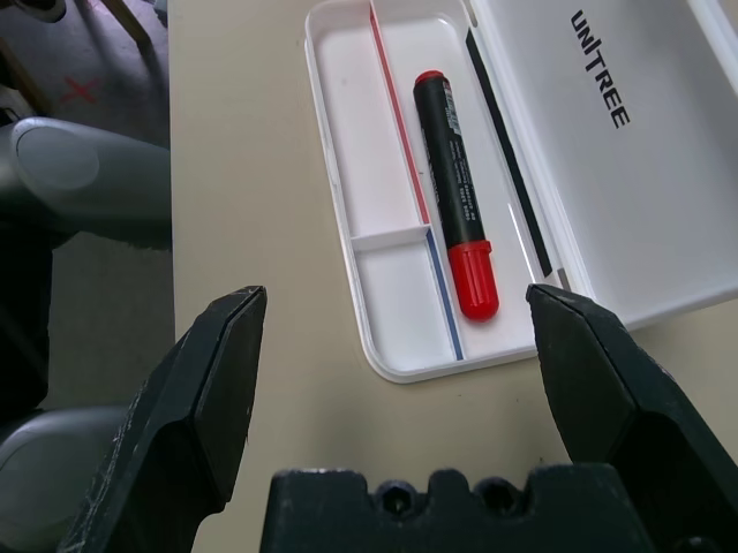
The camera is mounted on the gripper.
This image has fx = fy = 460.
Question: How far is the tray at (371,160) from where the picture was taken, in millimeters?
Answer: Roughly 223 mm.

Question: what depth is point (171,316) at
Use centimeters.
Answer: It's roughly 99.4 cm from the lens.

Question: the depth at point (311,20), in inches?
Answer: Approximately 9.6 in.

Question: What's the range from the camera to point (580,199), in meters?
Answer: Somewhere near 0.186 m.

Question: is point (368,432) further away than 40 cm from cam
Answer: No.

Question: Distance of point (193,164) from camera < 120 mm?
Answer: No.

